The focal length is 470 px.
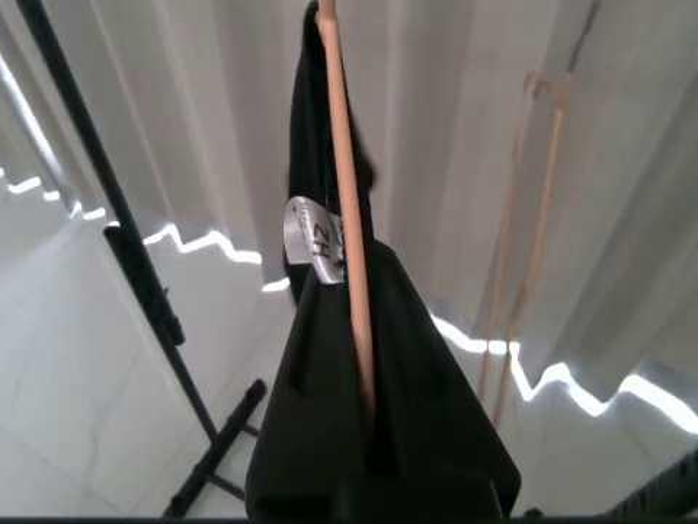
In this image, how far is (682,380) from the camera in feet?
3.855

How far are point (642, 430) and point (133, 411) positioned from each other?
1279 millimetres

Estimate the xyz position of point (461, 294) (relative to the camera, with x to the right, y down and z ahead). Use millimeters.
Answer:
(297, 87, 1279)

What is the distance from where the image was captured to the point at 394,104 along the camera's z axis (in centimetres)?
93.9

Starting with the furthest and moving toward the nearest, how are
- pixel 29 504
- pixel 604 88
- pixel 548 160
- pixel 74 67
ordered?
pixel 74 67 > pixel 29 504 > pixel 548 160 > pixel 604 88

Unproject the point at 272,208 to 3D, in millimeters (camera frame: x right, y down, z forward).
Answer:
(-216, -149, 1311)

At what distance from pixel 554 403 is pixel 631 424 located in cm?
17.6

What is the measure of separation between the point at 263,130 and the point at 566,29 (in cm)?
65.2

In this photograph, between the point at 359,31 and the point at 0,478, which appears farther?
the point at 0,478

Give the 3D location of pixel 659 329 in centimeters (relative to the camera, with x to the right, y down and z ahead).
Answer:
(65.9, 14.4, 104.7)

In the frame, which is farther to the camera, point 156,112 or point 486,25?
point 156,112

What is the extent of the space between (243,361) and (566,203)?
2.947 feet

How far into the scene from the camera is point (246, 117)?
1.082 meters

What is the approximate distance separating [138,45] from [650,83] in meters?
1.052

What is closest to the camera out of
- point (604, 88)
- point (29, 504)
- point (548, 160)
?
point (604, 88)

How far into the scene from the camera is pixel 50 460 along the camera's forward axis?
1.107 m

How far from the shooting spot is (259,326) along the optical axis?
4.558ft

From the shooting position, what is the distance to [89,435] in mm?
1154

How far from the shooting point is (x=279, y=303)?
144.7 cm

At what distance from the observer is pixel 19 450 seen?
112.0 cm

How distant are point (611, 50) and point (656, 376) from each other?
33.54 inches

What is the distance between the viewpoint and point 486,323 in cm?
129.7

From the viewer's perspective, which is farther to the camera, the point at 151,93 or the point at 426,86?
the point at 151,93
